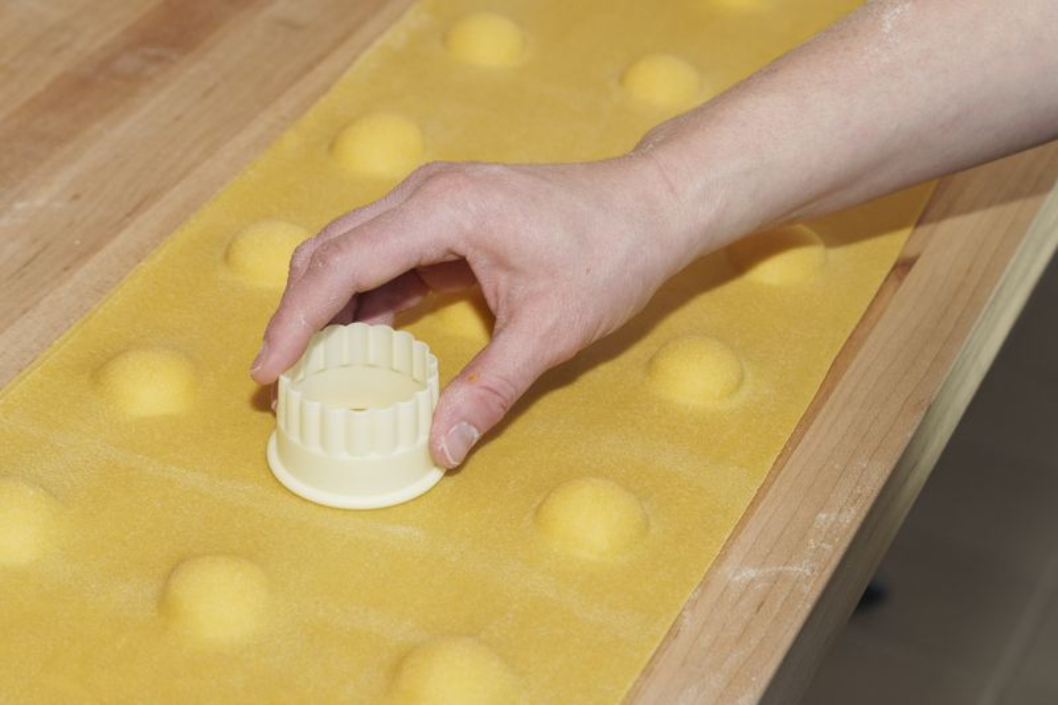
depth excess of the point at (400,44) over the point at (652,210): 21.1 cm
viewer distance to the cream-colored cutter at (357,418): 76.9 cm
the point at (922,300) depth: 88.9 cm
